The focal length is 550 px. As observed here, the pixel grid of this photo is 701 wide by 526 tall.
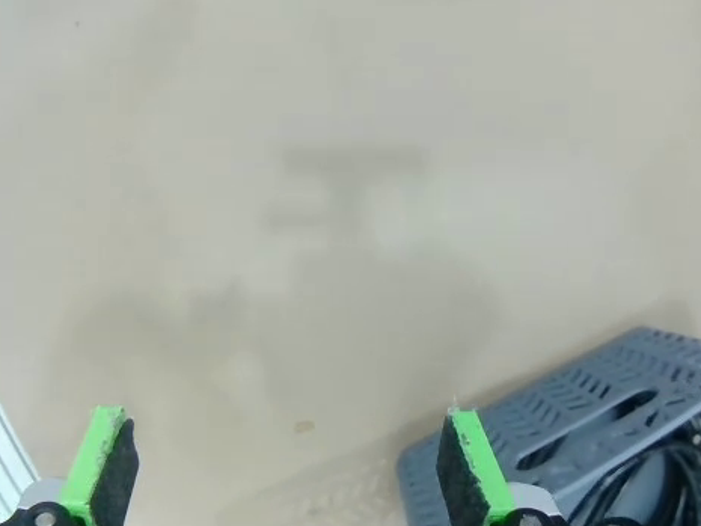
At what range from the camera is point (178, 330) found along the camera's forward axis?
1.019 ft

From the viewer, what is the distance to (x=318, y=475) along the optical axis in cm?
32.5

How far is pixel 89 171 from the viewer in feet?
0.979

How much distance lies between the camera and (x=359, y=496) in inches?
12.93

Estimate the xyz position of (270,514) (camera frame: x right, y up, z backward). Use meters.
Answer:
(-0.052, -0.160, -0.325)

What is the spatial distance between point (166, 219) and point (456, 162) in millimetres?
171

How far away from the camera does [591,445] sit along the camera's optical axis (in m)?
0.232

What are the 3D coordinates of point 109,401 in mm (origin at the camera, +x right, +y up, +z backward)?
(-150, -85, -311)

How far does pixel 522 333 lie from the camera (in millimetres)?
328

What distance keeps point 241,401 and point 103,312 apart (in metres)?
0.099

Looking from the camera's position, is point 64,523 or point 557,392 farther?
point 557,392

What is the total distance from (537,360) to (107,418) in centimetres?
27.6

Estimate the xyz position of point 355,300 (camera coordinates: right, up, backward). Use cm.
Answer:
(0.3, -2.2, -31.7)

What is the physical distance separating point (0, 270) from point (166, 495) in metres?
0.177

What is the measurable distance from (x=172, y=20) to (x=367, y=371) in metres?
0.240

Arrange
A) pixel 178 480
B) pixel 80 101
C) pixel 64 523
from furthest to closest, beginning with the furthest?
pixel 178 480, pixel 80 101, pixel 64 523

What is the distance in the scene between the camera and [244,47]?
0.299 meters

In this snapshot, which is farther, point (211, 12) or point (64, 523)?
point (211, 12)

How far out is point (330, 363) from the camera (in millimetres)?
319

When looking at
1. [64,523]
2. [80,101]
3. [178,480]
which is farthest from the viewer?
[178,480]

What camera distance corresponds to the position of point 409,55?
30.7 cm

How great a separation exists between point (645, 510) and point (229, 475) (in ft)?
0.996

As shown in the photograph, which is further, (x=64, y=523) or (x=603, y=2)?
(x=603, y=2)
